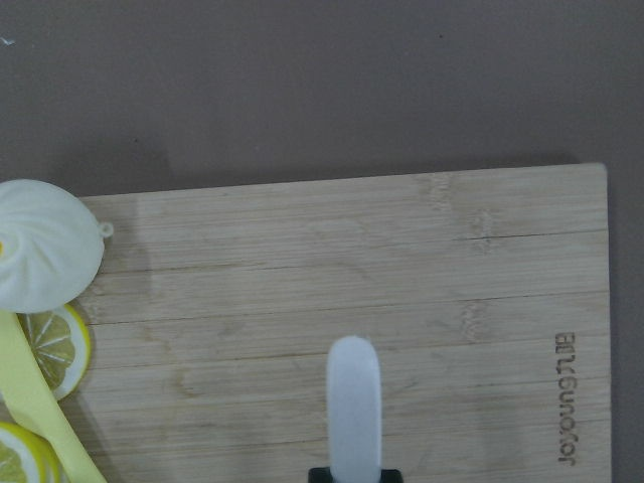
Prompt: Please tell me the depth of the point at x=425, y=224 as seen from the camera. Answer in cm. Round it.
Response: 23 cm

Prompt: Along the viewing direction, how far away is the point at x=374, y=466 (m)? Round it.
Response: 0.14 m

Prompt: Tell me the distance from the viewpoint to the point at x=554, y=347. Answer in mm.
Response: 242 mm

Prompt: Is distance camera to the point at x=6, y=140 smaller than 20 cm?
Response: No

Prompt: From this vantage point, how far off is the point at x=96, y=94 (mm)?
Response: 237 mm

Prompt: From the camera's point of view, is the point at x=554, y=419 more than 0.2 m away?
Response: Yes

